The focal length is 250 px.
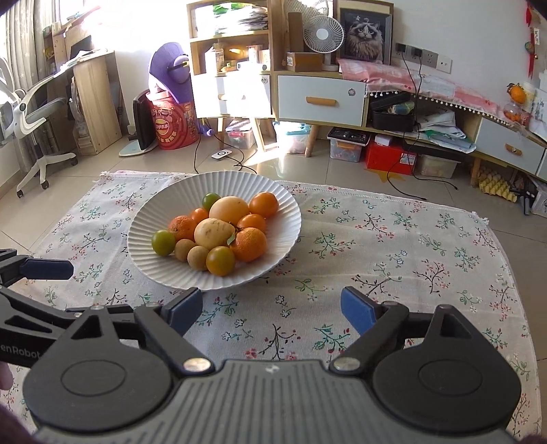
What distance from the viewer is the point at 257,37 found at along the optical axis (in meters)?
0.911

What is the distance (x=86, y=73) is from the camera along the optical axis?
110.1 cm

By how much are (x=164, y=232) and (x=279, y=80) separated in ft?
3.002

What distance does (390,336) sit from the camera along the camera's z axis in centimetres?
6.7

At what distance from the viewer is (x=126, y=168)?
47.55 inches

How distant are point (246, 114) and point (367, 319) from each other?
1.142 m

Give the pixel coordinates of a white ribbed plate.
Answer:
(284, 219)

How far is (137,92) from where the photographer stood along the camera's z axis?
1.373 meters

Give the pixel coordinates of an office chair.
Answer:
[35, 116]

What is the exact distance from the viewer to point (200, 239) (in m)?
0.265

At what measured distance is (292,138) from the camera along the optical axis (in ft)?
3.774

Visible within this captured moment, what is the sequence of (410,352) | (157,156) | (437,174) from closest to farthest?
(410,352) < (437,174) < (157,156)

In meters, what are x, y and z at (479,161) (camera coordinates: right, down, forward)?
(1.005, -0.337, 0.883)

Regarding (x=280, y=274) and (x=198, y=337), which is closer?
(x=198, y=337)

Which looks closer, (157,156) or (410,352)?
(410,352)

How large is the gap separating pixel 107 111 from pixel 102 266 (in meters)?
1.745

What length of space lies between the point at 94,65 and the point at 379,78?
175.2cm

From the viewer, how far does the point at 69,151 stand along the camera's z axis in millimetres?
1495

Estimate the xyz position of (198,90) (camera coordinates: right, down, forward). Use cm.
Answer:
(-34.1, -66.0, 102.3)
